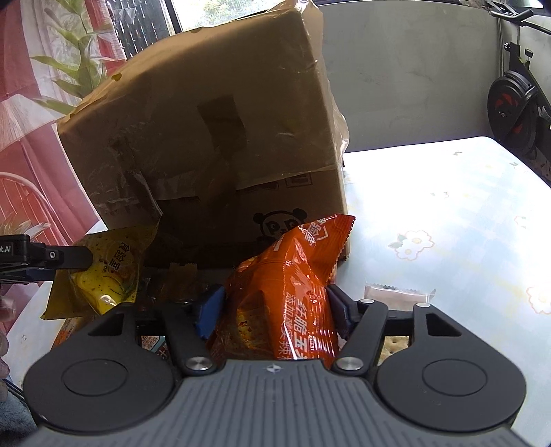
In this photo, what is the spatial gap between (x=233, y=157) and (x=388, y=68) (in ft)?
4.645

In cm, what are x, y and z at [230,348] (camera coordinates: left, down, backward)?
(1.9, 5.3, -10.2)

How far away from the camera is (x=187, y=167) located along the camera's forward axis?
0.193 m

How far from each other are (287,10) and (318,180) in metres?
0.120

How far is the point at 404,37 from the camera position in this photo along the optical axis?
98.7 cm

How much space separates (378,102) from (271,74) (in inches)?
55.28

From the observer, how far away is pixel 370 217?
267 millimetres

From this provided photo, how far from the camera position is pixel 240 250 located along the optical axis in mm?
243

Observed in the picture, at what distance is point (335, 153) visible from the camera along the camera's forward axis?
169 millimetres

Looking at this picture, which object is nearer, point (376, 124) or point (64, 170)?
point (64, 170)

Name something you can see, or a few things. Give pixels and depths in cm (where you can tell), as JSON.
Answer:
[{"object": "exercise bike", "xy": [513, 109]}, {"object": "orange snack bag", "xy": [292, 285], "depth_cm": 10.7}, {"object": "floral tablecloth", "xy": [448, 223], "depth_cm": 22.0}, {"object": "small clear-wrapped biscuit", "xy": [399, 296]}]

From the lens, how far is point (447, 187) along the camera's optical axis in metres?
0.267

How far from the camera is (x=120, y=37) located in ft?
3.904

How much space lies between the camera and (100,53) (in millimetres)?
528

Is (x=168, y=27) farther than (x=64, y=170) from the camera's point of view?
Yes

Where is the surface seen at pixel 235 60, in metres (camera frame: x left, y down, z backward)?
(0.024, -0.103, -0.133)

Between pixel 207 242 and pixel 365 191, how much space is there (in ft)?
0.669

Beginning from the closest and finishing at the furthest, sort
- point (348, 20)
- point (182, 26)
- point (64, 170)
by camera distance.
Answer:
1. point (64, 170)
2. point (348, 20)
3. point (182, 26)
